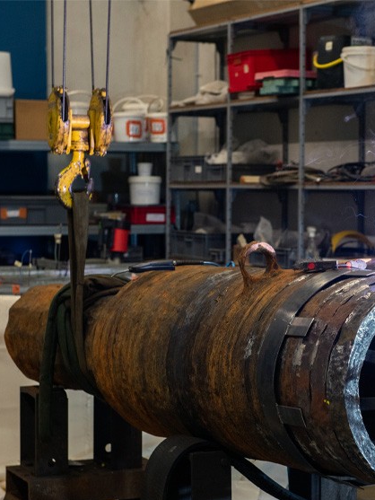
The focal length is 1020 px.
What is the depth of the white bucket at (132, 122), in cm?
789.1
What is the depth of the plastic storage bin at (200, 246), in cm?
735.5
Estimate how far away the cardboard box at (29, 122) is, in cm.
755.1
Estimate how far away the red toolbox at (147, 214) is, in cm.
786.3
